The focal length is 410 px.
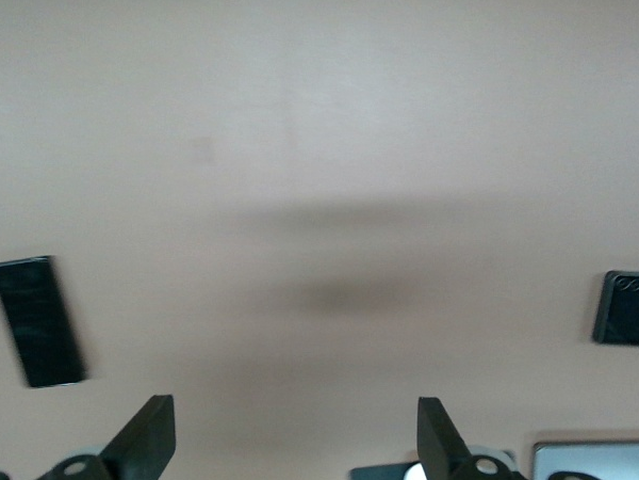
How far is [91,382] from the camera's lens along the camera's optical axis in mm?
504

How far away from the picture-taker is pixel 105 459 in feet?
0.371

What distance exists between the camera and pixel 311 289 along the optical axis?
1.524 ft

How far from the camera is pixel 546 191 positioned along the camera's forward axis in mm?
430

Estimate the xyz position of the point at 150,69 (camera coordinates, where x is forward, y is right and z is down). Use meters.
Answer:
(0.423, -0.172, -0.173)

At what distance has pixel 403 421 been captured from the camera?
495 mm

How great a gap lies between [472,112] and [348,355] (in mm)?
296

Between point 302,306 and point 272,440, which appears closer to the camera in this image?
point 302,306

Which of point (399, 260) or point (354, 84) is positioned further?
point (399, 260)

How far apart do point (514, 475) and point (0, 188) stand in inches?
21.64

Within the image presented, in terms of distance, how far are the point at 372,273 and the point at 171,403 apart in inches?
12.78

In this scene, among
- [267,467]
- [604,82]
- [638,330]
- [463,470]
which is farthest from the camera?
[267,467]

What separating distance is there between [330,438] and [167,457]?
404mm

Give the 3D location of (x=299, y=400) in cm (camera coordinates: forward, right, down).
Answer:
(49.5, -2.4, 19.4)

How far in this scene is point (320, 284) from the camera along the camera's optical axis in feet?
1.518

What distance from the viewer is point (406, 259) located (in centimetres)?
45.2

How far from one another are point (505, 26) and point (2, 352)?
0.671 m

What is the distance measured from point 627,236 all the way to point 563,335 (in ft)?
0.416

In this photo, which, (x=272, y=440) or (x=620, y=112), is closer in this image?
(x=620, y=112)

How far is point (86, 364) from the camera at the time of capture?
1.635 ft

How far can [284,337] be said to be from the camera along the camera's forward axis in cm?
47.8

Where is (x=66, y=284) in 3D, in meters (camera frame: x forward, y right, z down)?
(0.478, -0.294, 0.051)

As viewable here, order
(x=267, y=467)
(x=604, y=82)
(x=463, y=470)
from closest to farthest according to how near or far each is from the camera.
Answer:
1. (x=463, y=470)
2. (x=604, y=82)
3. (x=267, y=467)
